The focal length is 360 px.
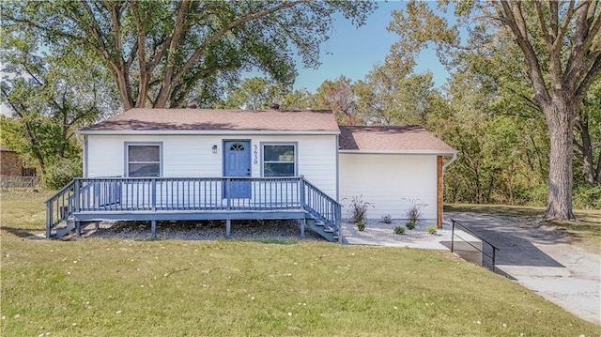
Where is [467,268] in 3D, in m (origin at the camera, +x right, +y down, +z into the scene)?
(3.22, 1.92, 6.93)

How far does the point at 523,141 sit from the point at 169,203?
80.2ft

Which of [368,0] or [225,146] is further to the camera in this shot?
[368,0]

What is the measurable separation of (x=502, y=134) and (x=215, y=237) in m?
21.2

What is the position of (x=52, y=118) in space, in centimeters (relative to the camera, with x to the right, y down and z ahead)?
(-1827, -366, 2638)

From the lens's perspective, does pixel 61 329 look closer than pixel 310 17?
Yes

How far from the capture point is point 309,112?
43.8 ft

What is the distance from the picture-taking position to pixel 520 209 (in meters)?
18.2

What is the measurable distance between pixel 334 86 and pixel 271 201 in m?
22.7

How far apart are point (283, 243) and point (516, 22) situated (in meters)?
12.8

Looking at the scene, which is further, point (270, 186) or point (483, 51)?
point (483, 51)

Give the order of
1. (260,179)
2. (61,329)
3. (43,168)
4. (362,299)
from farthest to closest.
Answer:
(43,168)
(260,179)
(362,299)
(61,329)

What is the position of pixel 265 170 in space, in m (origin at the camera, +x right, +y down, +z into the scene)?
(-1.06, 0.06, 10.80)

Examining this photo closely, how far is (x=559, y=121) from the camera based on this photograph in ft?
44.6

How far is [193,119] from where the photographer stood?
38.4 feet

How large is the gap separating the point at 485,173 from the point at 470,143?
3064 millimetres

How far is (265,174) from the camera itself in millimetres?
10805

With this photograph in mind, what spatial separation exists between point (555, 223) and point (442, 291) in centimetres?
1020

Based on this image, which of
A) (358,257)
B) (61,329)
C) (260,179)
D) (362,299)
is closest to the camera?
(61,329)

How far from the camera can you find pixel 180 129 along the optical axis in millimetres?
10516

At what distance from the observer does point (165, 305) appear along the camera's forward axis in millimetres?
4633

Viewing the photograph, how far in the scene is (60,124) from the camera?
26.5 metres

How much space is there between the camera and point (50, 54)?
18531mm
